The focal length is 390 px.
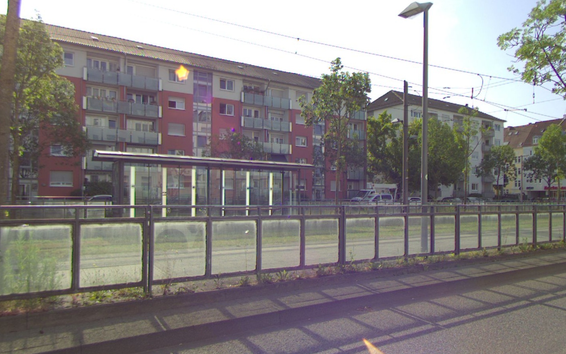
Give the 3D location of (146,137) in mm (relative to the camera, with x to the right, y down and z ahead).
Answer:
(-13517, -3708, 38306)

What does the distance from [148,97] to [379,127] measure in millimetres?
31116

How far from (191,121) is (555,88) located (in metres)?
34.4

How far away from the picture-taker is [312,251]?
24.0ft

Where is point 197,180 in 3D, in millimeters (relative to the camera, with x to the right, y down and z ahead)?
(-9147, 371, 41479)

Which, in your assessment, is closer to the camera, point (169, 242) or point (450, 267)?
point (450, 267)

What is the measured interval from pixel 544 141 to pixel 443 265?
34440mm

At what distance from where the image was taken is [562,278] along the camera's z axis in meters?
6.80

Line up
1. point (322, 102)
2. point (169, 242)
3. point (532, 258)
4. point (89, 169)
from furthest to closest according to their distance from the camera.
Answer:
point (89, 169), point (322, 102), point (169, 242), point (532, 258)

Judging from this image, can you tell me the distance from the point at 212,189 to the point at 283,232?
2955 cm

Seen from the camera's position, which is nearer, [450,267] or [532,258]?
[450,267]

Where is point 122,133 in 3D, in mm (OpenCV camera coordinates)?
(-15396, -4006, 37032)

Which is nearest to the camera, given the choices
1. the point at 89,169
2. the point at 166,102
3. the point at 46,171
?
the point at 46,171

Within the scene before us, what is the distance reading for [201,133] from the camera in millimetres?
42203

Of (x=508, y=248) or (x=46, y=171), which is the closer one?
(x=508, y=248)

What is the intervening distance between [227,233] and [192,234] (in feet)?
3.78

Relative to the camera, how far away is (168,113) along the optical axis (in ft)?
131

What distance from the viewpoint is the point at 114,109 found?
37.3m

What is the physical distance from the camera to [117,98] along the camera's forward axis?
121 ft

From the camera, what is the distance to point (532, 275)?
700cm

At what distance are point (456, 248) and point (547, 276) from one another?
1550 mm

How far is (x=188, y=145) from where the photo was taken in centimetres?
4089

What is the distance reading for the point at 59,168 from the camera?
34493mm
